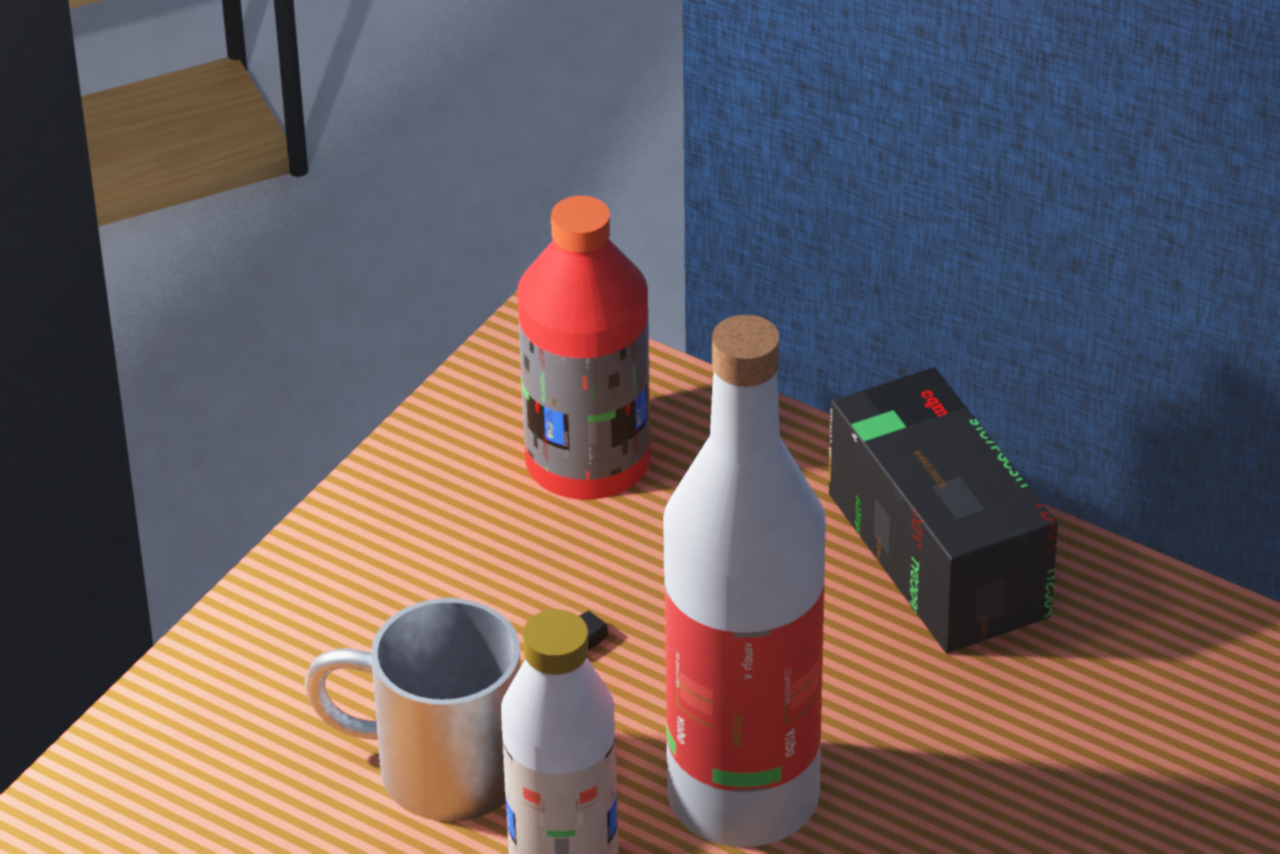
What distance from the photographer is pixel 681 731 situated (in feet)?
6.625

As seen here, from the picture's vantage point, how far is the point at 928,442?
2.165 meters

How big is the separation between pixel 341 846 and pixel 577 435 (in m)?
0.276

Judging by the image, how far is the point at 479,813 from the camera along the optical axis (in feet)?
6.785

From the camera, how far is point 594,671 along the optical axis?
6.401 ft

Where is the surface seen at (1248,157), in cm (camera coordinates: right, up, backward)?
(33.0, 14.6, -225.9)

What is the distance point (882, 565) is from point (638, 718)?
0.167m

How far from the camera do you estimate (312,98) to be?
3.636m

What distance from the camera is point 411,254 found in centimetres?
347.9

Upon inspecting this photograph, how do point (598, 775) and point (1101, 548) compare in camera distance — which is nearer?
point (598, 775)

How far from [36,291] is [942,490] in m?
0.680

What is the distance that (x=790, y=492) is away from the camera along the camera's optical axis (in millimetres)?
1924

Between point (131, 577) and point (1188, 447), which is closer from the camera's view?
point (1188, 447)

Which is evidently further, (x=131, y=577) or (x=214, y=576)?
(x=214, y=576)

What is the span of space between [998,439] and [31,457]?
23.98 inches

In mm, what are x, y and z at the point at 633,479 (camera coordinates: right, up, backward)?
(-4, -28, -2242)

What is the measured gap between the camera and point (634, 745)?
6.903 feet
